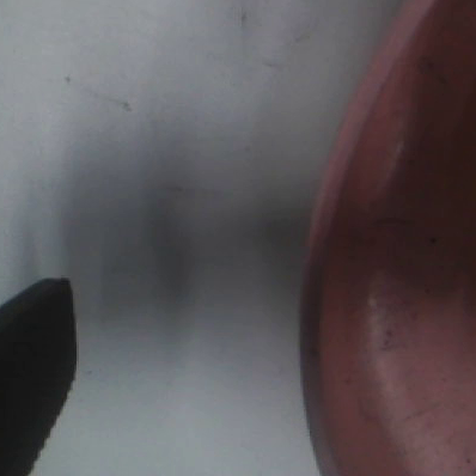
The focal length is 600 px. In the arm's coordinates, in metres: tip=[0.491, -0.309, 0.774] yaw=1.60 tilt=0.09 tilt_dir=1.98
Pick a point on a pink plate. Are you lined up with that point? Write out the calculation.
Pink plate: at (386, 261)
Spot straight below the gripper: (283, 276)
Error right in the picture: about 0.020 m
Error up in the picture: about 0.010 m
Picture right, in the arm's axes = (cos(yaw), sin(yaw)) = (cos(1.60), sin(1.60)) = (-0.029, 1.000)
Picture up, in the arm's axes = (-sin(yaw), cos(yaw)) = (-1.000, -0.029)
Move = error right * picture right + error up * picture up = 0.020 * (-0.029, 1.000) + 0.010 * (-1.000, -0.029) = (-0.011, 0.020) m
New position = tip + move = (0.491, -0.309) + (-0.011, 0.020) = (0.480, -0.289) m
Length of the move = sqrt((-0.011)^2 + 0.020^2) = 0.023 m
Lined up (within 0.02 m)? 0.023 >= 0.02, so no
